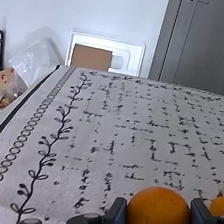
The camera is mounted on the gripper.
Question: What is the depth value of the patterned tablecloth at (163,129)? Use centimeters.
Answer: 34.4 cm from the camera.

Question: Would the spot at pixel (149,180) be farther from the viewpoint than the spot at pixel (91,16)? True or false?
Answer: false

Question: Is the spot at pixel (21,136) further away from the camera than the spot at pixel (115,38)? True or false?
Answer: false

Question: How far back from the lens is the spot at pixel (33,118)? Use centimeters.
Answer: It's roughly 31.7 cm from the lens.

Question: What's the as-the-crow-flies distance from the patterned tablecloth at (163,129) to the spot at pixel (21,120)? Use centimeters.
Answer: Around 17.6 cm.

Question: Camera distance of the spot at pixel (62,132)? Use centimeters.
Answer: 30.4 cm from the camera.

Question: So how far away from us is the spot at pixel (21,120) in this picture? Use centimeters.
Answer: Around 30.8 cm.

